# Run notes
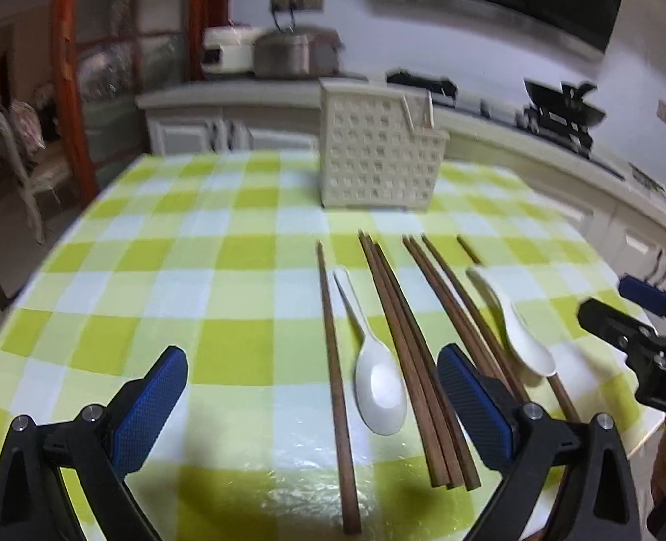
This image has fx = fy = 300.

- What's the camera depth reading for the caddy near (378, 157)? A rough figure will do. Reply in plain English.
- I'd say 0.33 metres.
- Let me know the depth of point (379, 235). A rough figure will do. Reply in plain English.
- The depth is 0.33 metres.
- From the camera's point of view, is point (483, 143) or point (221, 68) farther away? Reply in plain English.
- Point (221, 68) is deeper.
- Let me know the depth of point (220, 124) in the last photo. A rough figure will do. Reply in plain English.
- It's about 0.79 metres away.
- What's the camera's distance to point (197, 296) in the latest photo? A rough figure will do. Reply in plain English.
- Estimated at 0.24 metres.
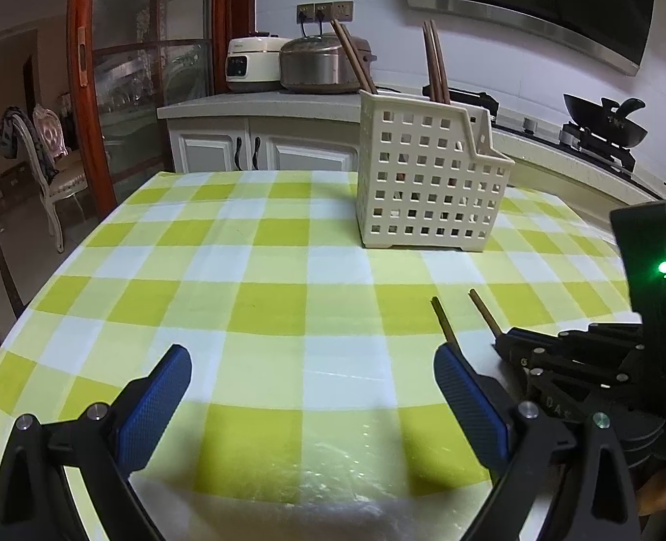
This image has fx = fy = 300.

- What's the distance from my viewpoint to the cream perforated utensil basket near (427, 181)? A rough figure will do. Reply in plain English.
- Around 0.26 metres.
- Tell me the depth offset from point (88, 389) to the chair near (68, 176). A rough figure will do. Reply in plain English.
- Roughly 1.22 metres.
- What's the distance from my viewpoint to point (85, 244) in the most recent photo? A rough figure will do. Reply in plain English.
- That's 0.29 metres.
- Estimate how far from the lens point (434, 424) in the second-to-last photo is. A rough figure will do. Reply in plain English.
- The depth is 0.17 metres.
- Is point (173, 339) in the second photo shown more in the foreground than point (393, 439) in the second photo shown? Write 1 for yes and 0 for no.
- 0
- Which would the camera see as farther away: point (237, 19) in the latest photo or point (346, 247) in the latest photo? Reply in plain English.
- Point (237, 19) in the latest photo is the farther one.
